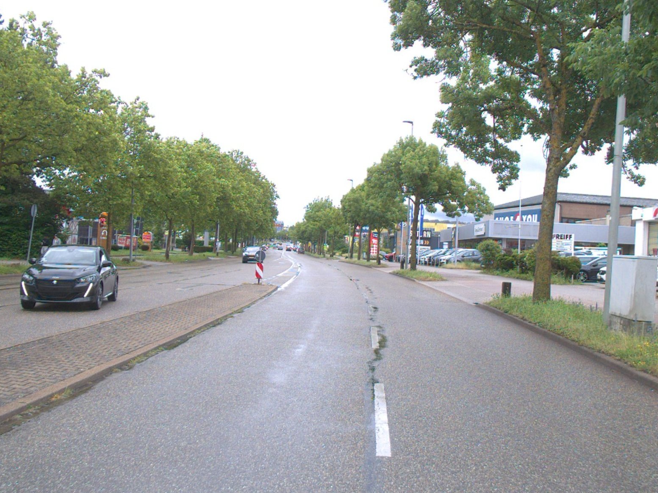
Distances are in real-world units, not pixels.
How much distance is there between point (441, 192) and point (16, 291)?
1136 inches

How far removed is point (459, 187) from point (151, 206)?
2957cm

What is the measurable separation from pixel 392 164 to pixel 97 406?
3669 centimetres

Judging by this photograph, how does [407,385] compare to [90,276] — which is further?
[90,276]

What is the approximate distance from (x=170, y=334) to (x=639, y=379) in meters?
6.89

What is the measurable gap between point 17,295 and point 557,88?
15343 millimetres

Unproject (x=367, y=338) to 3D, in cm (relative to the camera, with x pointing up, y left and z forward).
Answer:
(-153, -67, 1204)

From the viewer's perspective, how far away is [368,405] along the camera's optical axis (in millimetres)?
6914

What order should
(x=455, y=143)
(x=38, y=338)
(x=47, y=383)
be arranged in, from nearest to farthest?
(x=47, y=383) < (x=38, y=338) < (x=455, y=143)

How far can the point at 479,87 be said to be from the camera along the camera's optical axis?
20894 millimetres

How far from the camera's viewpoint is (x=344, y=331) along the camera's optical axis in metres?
13.1

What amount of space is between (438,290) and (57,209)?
32.4 m

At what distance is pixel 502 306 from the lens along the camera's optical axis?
710 inches

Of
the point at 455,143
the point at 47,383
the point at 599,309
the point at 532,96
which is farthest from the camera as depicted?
the point at 455,143

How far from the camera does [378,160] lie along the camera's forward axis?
42414mm

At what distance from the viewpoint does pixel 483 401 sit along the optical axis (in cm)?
717

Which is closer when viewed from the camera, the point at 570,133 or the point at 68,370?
the point at 68,370

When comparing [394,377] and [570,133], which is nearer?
[394,377]

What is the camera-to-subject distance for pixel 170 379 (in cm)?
772

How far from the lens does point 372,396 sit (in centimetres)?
716

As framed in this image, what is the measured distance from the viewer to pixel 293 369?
8795mm

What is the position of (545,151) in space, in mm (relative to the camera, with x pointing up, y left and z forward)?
(2534, -6034, 19352)

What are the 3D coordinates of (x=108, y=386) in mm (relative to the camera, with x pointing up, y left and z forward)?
(-1421, 2346, 7235)
